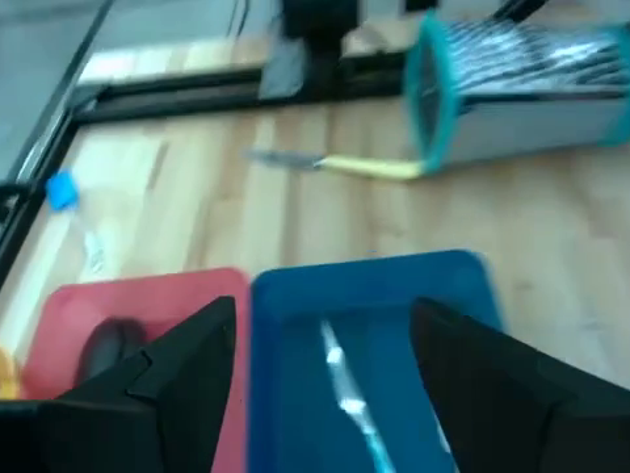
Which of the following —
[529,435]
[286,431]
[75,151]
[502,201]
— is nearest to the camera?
[529,435]

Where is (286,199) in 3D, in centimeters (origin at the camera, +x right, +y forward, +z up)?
(-3.4, 49.6, 4.3)

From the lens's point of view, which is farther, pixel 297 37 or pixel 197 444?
pixel 297 37

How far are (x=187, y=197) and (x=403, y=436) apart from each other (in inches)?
13.93

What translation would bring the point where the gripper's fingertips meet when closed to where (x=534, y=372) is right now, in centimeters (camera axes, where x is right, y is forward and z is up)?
(3.2, -4.1, -0.1)

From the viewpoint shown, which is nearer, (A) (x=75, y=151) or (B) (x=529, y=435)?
(B) (x=529, y=435)

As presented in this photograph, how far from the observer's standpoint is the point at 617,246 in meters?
0.418

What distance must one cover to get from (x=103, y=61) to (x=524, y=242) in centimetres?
70.1

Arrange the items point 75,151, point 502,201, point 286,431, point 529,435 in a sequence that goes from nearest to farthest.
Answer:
point 529,435
point 286,431
point 502,201
point 75,151

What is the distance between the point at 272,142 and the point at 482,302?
12.85 inches

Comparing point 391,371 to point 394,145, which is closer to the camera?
point 391,371

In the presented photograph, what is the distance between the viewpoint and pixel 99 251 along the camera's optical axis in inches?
18.88

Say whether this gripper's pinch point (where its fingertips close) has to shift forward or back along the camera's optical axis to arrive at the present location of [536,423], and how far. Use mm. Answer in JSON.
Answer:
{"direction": "back", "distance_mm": 47}

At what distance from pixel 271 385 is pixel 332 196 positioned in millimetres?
224

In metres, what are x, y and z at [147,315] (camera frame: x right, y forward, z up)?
(-0.164, 0.404, -0.078)

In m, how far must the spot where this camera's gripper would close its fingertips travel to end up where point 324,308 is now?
0.295

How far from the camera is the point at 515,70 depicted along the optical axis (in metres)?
0.409

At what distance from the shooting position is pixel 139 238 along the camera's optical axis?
19.09 inches

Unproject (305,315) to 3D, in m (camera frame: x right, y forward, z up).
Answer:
(-0.010, 0.401, -0.075)

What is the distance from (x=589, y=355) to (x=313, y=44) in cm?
41.3

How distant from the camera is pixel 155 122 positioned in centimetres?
60.6

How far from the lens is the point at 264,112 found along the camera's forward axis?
0.590 m

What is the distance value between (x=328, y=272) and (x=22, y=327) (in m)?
0.337

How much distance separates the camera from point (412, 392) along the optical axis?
358 millimetres

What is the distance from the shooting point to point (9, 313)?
444 millimetres

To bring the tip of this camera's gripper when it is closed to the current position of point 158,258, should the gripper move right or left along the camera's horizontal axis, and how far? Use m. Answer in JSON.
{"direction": "left", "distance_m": 0.179}

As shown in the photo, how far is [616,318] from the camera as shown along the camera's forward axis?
1.242 feet
